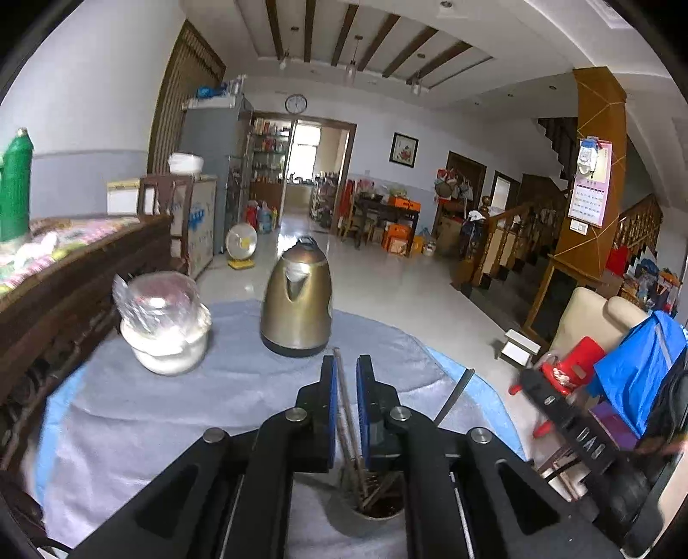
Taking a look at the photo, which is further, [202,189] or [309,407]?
[202,189]

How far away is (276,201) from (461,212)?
3484 millimetres

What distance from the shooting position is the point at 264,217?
12.850ft

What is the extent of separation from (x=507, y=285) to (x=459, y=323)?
1.074 metres

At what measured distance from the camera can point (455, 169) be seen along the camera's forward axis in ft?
14.151

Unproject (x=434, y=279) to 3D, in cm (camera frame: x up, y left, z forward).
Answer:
(20.1, -119.4, 330.0)

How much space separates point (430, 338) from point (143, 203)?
2.184m

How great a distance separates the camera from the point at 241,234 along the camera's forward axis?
7.817ft

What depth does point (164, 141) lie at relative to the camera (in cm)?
181.2

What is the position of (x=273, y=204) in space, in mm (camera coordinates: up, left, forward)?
(1547, 1201, 4237)

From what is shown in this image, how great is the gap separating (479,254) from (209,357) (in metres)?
3.122

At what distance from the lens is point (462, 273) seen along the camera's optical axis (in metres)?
3.131

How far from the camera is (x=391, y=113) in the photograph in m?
3.754

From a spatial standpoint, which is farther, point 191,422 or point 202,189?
point 202,189

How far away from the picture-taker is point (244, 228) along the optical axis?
237.6 cm

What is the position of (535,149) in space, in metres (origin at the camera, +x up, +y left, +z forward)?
(2.958, -3.893, 3.680)

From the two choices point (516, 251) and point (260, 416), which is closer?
point (260, 416)

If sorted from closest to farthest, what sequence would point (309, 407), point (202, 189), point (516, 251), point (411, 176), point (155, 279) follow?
point (309, 407), point (155, 279), point (202, 189), point (516, 251), point (411, 176)

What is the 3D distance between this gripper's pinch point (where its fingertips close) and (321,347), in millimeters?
439

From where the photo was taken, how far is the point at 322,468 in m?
0.069

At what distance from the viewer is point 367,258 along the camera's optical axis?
3.563 metres

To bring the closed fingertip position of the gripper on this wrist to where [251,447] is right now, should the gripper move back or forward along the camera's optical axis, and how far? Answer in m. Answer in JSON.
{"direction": "back", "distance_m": 0.063}

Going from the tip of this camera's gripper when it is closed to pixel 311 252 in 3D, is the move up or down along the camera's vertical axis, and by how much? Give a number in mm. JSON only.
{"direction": "up", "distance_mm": 117}

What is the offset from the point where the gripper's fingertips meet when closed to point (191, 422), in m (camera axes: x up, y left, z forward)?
(-0.163, 0.236, 0.198)

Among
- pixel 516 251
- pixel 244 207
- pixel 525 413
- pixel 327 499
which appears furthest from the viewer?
pixel 244 207

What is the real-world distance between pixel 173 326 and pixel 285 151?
442.7 cm

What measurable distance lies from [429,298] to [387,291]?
0.461 meters
